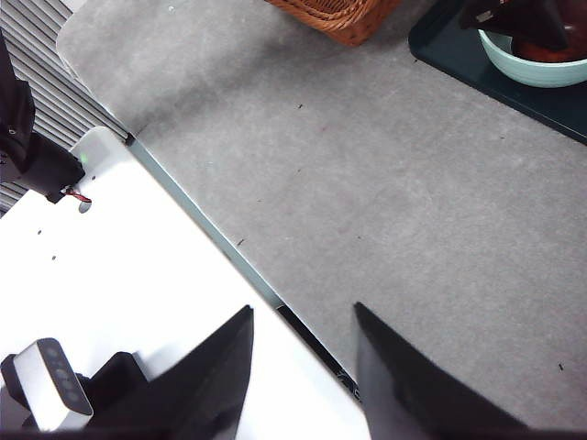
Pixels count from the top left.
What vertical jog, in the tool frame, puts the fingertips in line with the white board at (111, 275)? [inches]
5.6 inches down
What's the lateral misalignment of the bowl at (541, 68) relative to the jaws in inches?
6.8 inches to the right
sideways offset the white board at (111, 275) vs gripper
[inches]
7.9 inches to the left
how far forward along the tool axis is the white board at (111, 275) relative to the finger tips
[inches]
~11.2 inches
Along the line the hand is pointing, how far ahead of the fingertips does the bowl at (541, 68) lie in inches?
~8.3 inches
